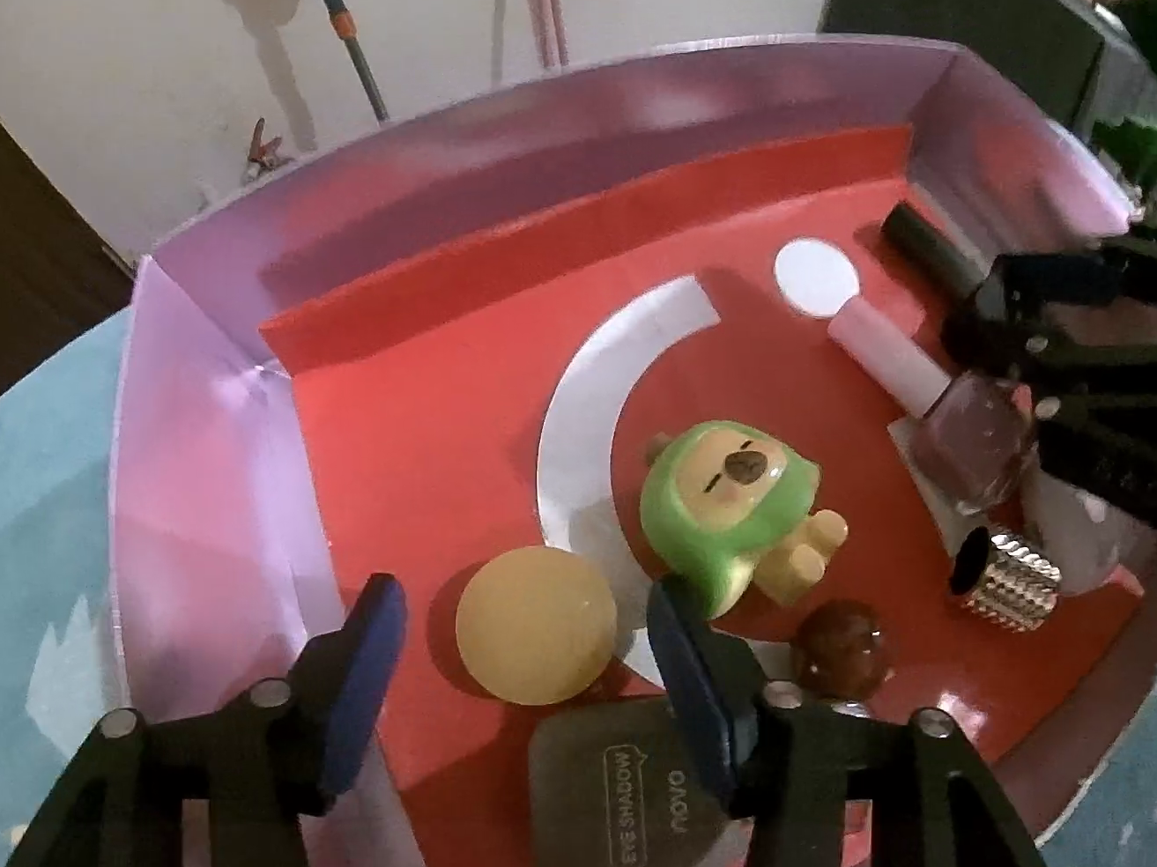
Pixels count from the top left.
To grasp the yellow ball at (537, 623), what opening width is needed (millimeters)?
38 millimeters
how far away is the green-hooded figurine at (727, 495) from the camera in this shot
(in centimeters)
11 centimeters
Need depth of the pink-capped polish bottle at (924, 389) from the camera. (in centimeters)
13 centimeters
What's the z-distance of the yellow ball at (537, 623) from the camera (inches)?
5 inches
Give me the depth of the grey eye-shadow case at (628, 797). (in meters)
0.10 meters
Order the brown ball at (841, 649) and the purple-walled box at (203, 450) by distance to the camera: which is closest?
the brown ball
